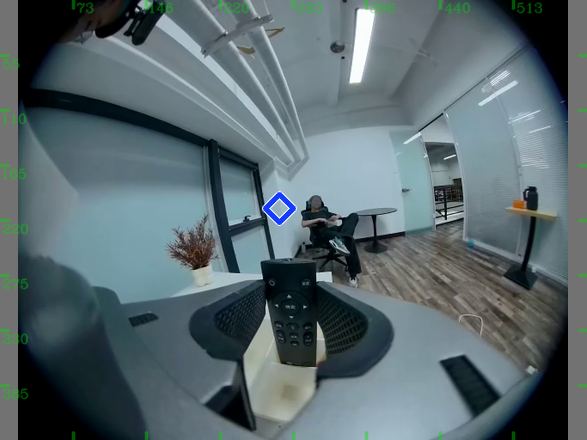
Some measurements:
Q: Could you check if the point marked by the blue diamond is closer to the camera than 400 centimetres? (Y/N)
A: Y.
